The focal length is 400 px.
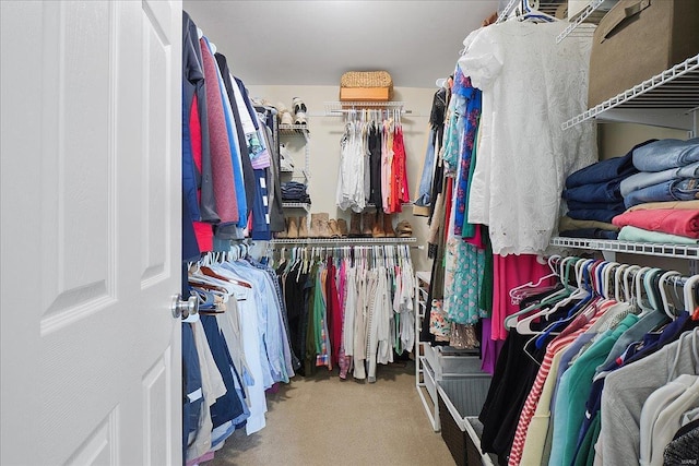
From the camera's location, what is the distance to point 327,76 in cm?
342

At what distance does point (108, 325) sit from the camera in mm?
579

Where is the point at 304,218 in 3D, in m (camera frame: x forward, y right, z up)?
(3.48, -0.40, 0.12)

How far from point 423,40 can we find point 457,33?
236 mm

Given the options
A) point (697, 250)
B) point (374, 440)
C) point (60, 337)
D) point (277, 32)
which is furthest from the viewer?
point (277, 32)

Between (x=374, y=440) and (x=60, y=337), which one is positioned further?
(x=374, y=440)

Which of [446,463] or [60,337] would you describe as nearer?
[60,337]

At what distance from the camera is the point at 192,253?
126cm

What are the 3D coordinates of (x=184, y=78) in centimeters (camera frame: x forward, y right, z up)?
(127, -53, 50)

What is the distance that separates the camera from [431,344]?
2027 millimetres

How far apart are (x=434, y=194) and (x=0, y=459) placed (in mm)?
1936

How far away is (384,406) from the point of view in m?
2.61

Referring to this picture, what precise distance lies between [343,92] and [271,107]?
0.72 meters

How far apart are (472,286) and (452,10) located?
1.75 m

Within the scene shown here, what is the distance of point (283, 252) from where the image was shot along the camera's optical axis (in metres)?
3.40

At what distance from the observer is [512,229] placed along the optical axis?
4.50 feet

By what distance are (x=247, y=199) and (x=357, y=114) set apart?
2.07 metres

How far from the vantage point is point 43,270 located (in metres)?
0.42

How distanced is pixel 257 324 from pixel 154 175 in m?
1.49

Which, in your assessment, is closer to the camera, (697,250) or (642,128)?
(697,250)

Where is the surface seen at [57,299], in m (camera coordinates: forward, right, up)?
(0.45, -0.33, -0.08)

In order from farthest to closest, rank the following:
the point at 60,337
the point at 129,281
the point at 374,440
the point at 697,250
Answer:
the point at 374,440 → the point at 697,250 → the point at 129,281 → the point at 60,337

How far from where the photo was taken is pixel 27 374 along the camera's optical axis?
1.29 feet
